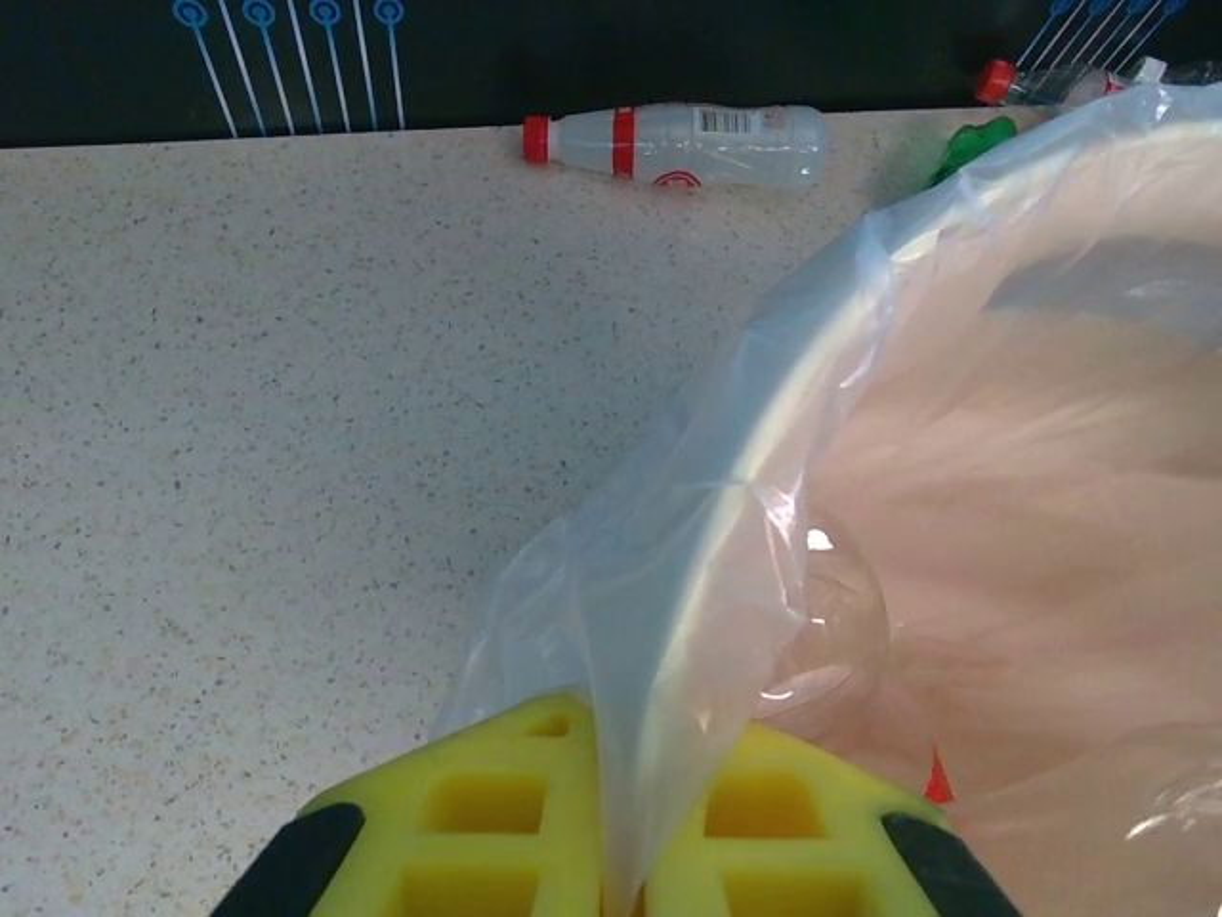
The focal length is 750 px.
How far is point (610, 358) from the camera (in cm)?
47.5
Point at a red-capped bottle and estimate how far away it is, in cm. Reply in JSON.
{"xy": [678, 144], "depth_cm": 49.3}
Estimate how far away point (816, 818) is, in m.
0.064
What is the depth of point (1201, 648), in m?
0.222
